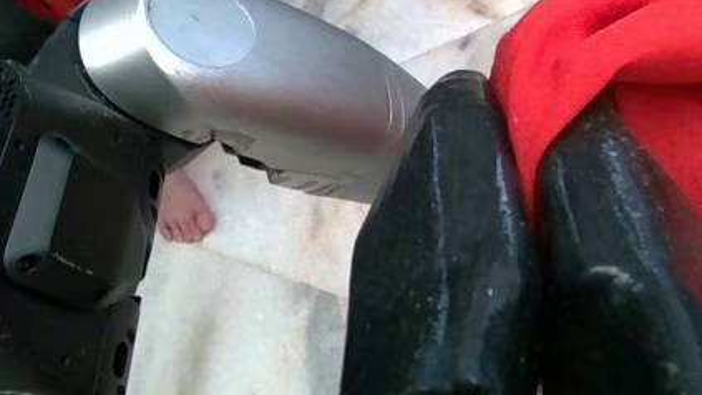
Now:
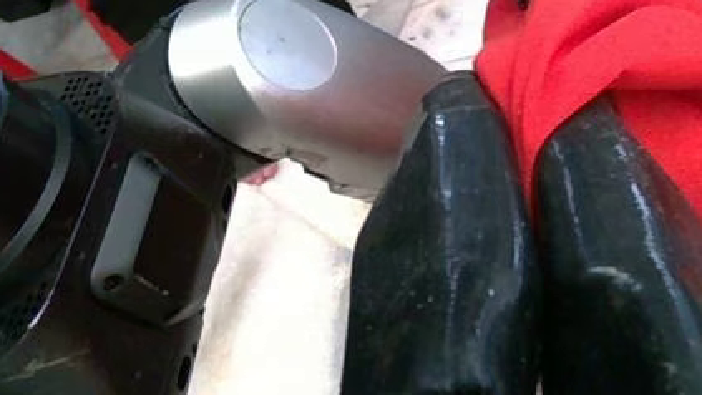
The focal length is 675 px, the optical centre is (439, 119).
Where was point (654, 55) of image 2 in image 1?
moved
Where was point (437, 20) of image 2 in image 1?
hidden
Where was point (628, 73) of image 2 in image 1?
on the gripper
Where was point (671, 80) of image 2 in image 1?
on the gripper
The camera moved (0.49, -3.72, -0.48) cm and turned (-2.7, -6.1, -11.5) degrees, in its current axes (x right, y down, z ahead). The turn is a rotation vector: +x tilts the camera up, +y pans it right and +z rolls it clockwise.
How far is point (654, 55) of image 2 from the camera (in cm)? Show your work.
In image 1: it moved, so can't triangulate
Depth ≈ 7.8 cm
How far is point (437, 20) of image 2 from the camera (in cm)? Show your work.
In image 1: hidden, so can't triangulate
Depth ≈ 114.6 cm
